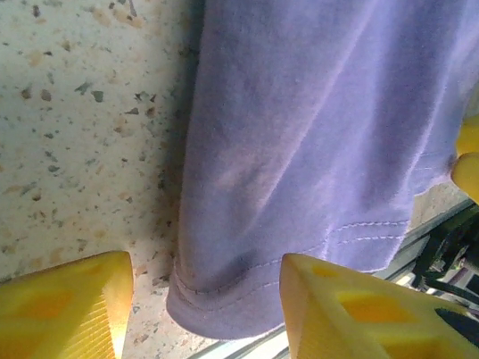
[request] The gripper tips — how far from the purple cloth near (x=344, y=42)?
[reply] The gap is 6.6 centimetres.
